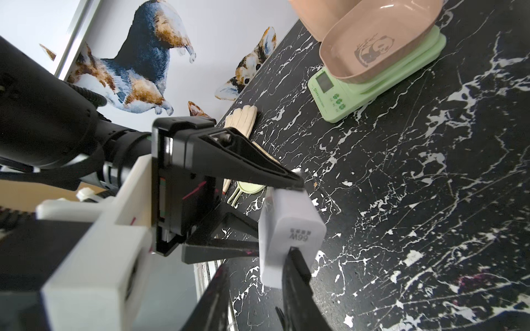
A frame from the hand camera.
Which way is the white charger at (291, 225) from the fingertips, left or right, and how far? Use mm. 17 mm to the right
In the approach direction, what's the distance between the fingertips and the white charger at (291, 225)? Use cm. 1.3 cm
